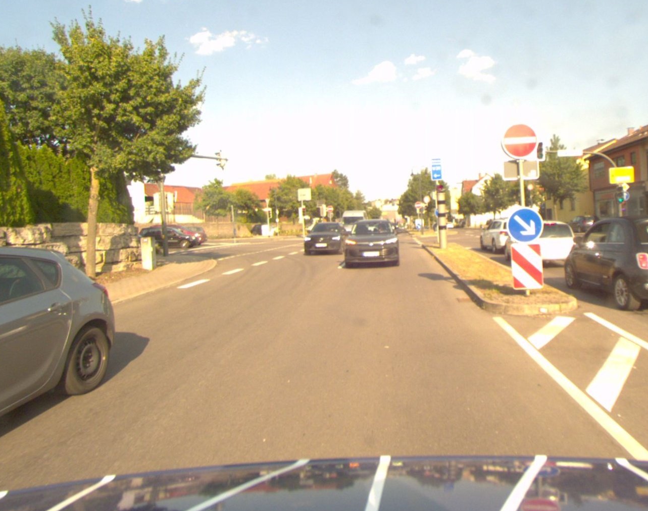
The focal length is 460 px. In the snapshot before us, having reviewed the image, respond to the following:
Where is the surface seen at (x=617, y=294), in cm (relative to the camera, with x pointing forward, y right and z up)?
(669, 465, -61)

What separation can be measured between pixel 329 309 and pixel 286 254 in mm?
16352

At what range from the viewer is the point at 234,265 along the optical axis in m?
19.6

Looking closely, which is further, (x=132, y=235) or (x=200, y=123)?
(x=132, y=235)

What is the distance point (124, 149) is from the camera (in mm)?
13668

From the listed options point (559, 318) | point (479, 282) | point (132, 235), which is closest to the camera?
point (559, 318)

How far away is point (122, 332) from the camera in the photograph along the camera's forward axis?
320 inches

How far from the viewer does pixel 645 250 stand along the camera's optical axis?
636cm

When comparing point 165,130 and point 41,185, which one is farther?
point 41,185

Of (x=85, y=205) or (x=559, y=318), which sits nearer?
(x=559, y=318)

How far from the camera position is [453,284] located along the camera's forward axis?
11.1 metres

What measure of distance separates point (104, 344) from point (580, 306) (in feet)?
24.0

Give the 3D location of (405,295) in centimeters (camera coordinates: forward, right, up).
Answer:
(1022, 192, -88)

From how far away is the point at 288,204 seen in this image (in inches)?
2441

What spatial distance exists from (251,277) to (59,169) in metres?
7.43

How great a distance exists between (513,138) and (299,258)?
15757mm

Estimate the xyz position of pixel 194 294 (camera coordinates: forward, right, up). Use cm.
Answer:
(1194, -302, -93)

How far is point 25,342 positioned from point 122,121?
449 inches

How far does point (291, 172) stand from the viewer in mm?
64398

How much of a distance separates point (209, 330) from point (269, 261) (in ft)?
43.6

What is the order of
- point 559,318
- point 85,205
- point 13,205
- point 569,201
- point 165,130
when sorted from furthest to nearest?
1. point 569,201
2. point 85,205
3. point 165,130
4. point 13,205
5. point 559,318

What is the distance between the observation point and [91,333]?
480cm

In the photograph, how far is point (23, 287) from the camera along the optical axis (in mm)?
4362
